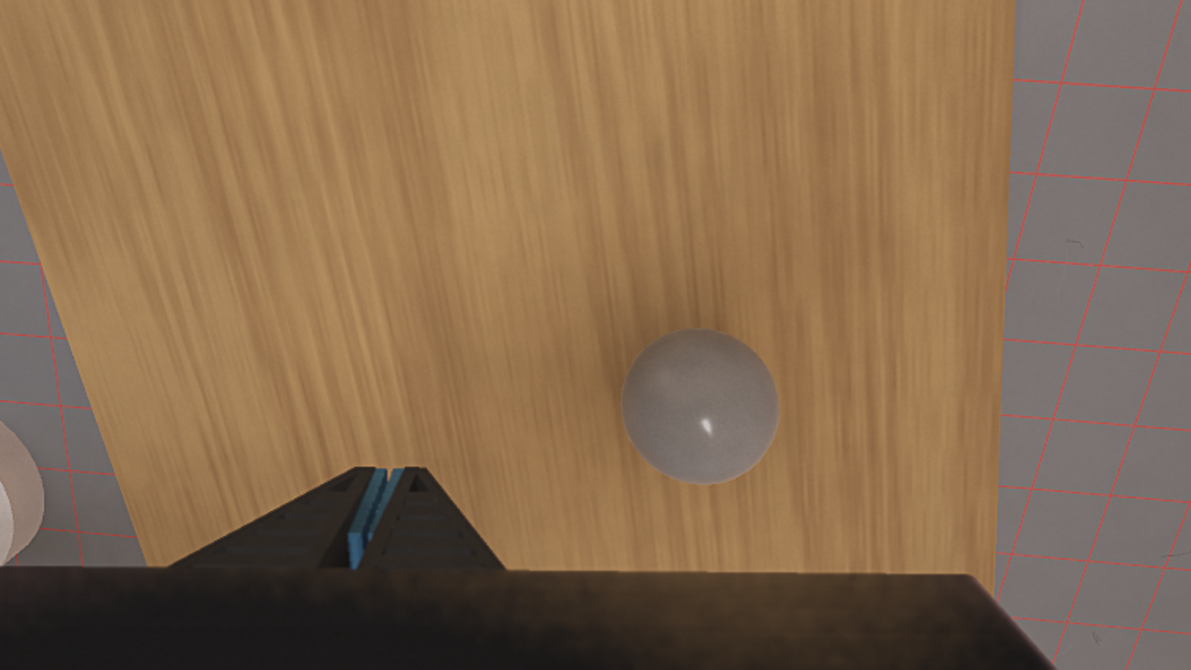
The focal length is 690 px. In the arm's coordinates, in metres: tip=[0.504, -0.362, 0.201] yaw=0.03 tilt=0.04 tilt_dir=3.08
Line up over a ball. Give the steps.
Ball: at (700, 405)
Where the gripper would land: (495, 261)
Offset right in the image ≈ 0.073 m
Offset up in the image ≈ -0.034 m
Image right, in the arm's axes = (cos(yaw), sin(yaw)) = (cos(0.03), sin(0.03)) = (1.000, 0.030)
Image up, in the arm's axes = (-sin(yaw), cos(yaw)) = (-0.030, 1.000)
Move = offset right · image right + offset up · image up = 0.073 · (1.000, 0.030) + (-0.034) · (-0.030, 1.000) = (0.074, -0.032) m
New position = tip + move = (0.504, -0.362) + (0.074, -0.032) = (0.578, -0.394) m
Length of the move = √(0.074² + (-0.032)²) = 0.081 m
Lined up to begin with (within 0.02 m)? 0.081 ≥ 0.02, so no
